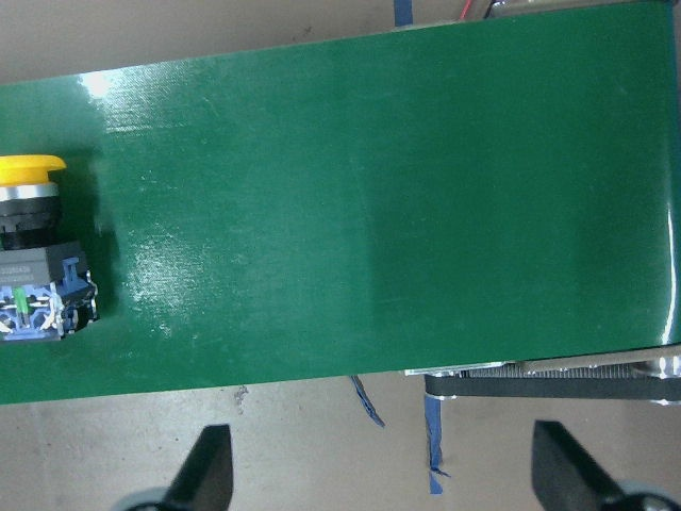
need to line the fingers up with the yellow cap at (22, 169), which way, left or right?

left

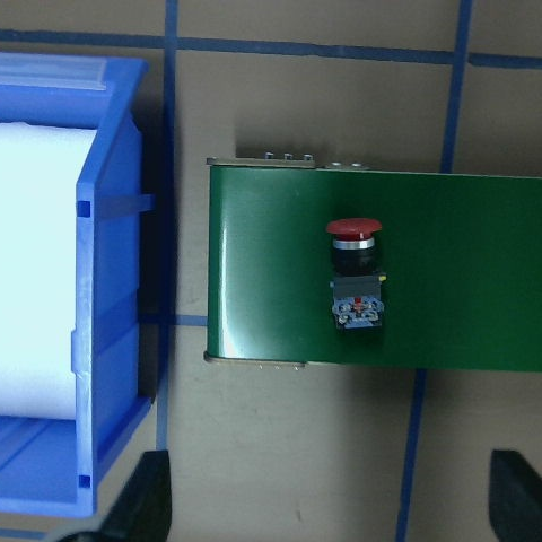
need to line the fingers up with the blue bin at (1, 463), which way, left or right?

left

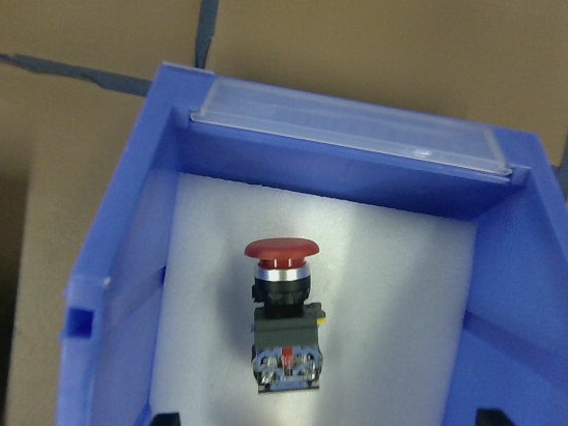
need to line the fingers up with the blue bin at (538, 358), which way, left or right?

right

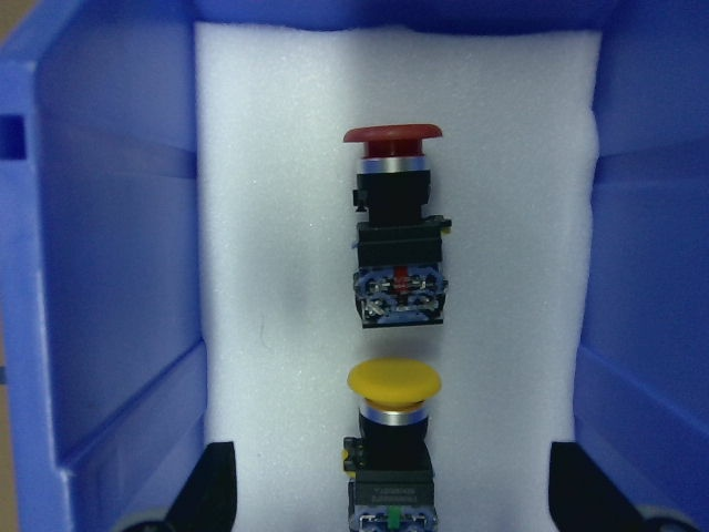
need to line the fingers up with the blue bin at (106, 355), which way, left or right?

left

